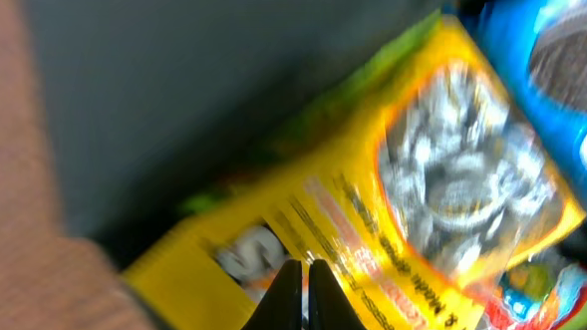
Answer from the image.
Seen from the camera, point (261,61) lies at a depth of 16.7 cm.
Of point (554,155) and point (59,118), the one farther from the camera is point (59,118).
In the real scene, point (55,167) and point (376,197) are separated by 17.2 cm, point to point.
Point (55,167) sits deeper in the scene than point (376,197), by 4.7 cm.
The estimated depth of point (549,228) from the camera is 12.7 cm.
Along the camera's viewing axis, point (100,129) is 17.7 cm out.
